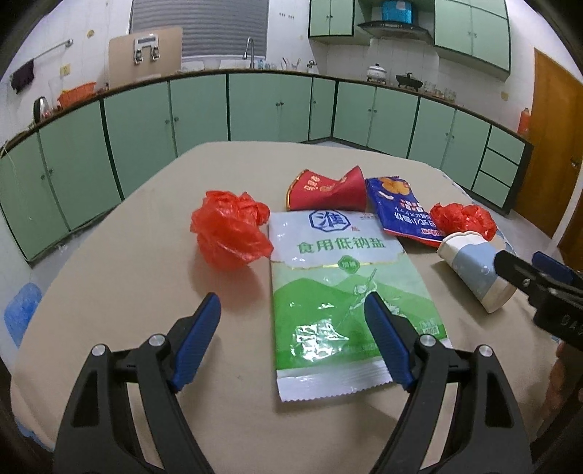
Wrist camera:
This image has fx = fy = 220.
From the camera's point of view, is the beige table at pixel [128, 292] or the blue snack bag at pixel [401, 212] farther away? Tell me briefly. Probably the blue snack bag.
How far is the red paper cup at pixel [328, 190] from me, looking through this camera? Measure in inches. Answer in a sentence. It's roughly 8.8 inches from the lens.
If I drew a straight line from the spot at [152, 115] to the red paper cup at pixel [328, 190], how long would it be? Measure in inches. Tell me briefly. Somewhere around 56.5 inches.
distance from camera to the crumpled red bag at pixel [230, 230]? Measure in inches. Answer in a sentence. I'd say 5.5 inches.
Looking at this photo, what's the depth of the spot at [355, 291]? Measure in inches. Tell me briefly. Around 5.9 inches.
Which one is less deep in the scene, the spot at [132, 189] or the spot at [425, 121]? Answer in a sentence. It's the spot at [132, 189].
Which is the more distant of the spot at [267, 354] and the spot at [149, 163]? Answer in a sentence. The spot at [149, 163] is the farther one.
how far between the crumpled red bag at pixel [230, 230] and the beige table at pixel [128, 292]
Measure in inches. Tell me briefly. Roughly 4.6 inches.
